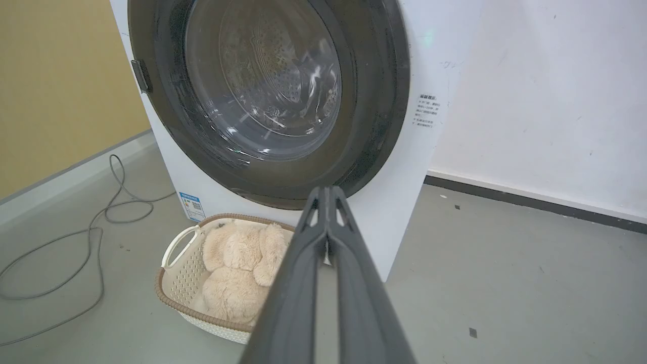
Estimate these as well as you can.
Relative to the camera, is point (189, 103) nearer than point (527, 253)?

Yes

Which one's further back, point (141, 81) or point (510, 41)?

Point (510, 41)

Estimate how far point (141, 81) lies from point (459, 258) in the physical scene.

Approx. 897 mm

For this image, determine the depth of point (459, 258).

Approx. 726 mm

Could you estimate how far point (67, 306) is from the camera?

Approx. 564 mm

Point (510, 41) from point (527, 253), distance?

Approx. 627 mm

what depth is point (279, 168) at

Approx. 479 mm

